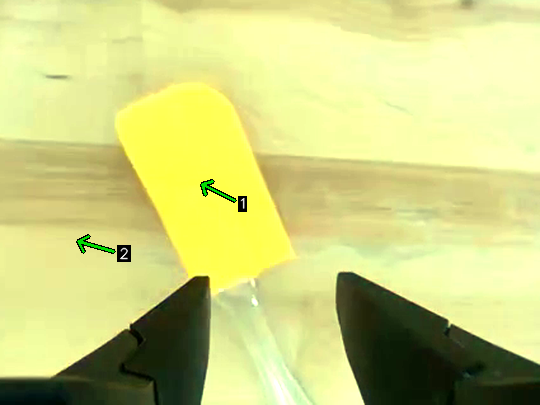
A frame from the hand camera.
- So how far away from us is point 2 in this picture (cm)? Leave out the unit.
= 12.5
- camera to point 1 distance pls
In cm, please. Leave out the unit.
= 11.8
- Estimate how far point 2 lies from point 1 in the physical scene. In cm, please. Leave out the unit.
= 4.5
